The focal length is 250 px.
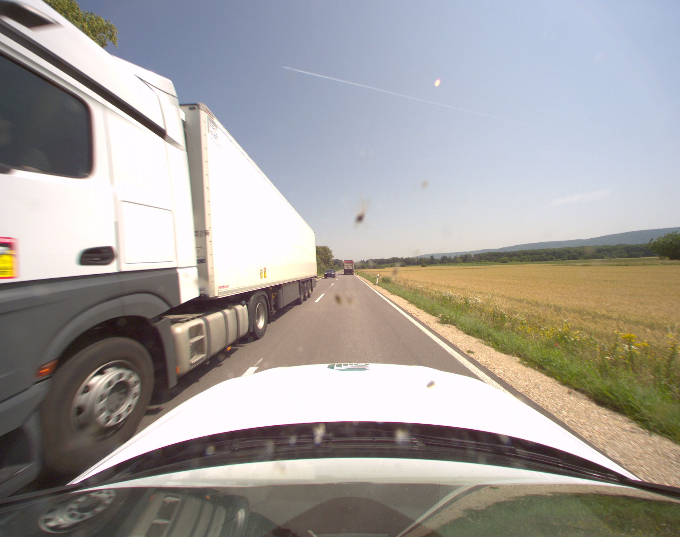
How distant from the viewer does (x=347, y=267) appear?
2427 inches

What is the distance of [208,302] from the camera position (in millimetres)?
3959

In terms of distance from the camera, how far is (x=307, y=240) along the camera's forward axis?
1362 cm

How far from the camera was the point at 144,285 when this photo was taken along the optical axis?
8.35ft

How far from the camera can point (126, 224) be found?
2431mm

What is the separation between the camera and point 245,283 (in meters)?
4.93

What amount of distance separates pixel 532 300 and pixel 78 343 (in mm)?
12978

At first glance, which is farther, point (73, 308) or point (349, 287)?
point (349, 287)

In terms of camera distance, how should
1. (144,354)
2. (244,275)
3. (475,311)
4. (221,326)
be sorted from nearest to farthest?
(144,354) < (221,326) < (244,275) < (475,311)

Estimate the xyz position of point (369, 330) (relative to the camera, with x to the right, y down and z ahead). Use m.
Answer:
(0.62, 1.56, 6.31)

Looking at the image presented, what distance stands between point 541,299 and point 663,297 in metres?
4.41

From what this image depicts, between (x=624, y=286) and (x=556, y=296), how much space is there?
7.01 meters

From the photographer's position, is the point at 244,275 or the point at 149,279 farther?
the point at 244,275

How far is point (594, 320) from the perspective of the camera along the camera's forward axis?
23.1 feet

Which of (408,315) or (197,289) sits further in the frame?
(408,315)

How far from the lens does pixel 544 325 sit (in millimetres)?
6504

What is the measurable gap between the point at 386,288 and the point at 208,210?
16870mm

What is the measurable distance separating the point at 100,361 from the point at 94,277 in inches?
27.6

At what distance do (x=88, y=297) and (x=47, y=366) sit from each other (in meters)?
0.58

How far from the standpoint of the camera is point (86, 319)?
211cm

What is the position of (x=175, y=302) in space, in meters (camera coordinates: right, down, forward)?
(-1.96, 0.40, 2.95)

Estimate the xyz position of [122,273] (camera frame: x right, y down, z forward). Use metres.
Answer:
(-2.06, 0.06, 2.36)

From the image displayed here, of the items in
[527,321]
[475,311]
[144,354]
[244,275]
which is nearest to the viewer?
[144,354]
